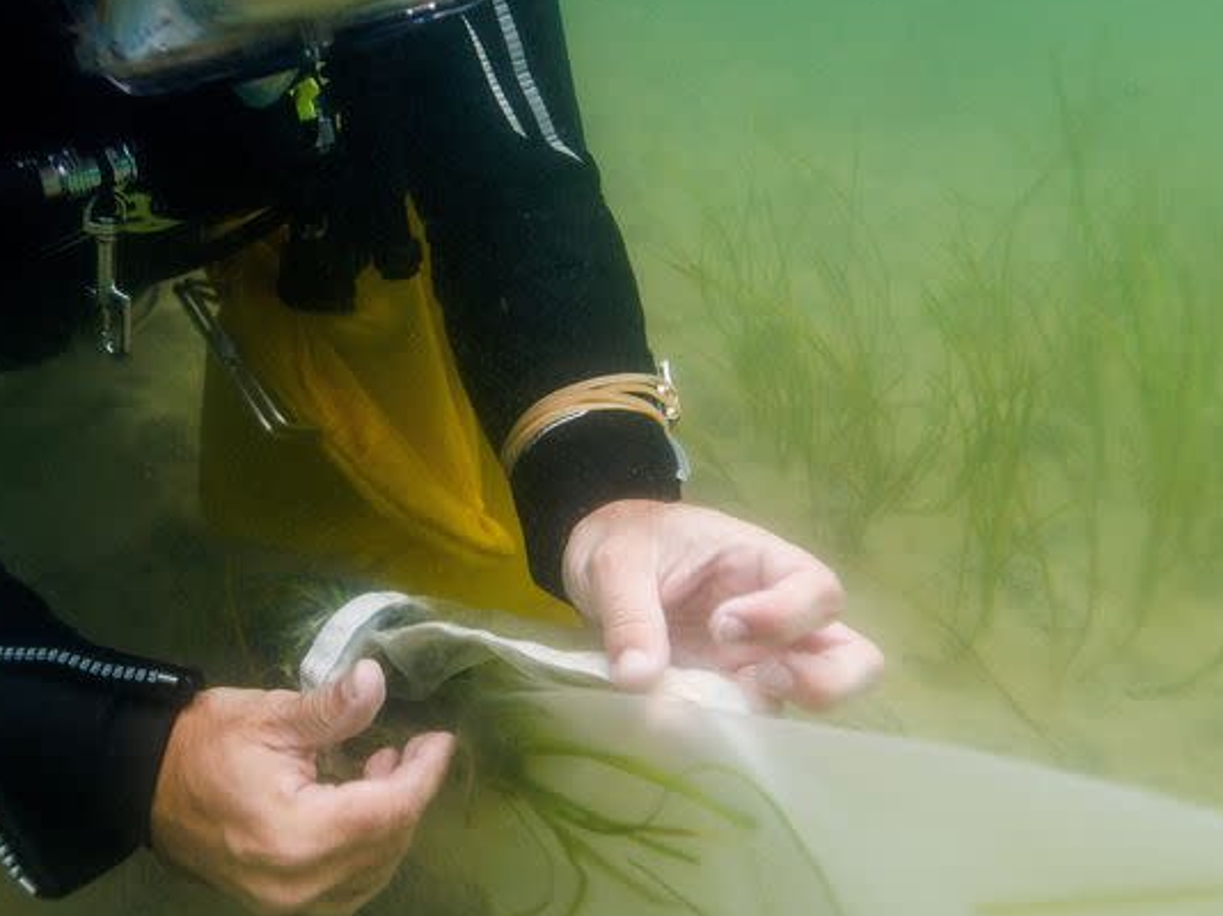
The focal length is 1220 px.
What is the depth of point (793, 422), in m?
1.20
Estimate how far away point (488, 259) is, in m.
0.80
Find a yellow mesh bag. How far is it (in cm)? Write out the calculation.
Pixel: (360, 443)
Edge pixels: (218, 269), (539, 617)
Span in the image = √((539 − 218)² + (617 − 269)²) = 473 px
Actual span ≈ 34.4 cm
Depth = focal length × actual span ÷ span in the image = 1220 × 34.4 ÷ 473 = 88.7 cm
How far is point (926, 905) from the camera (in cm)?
46.2
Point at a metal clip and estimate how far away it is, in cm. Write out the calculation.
Pixel: (106, 271)
Edge pixels: (104, 193), (115, 358)
Span in the image = √((115 − 104)² + (358 − 193)²) = 165 px
Actual span ≈ 8.9 cm
Depth = focal length × actual span ÷ span in the image = 1220 × 8.9 ÷ 165 = 65.8 cm
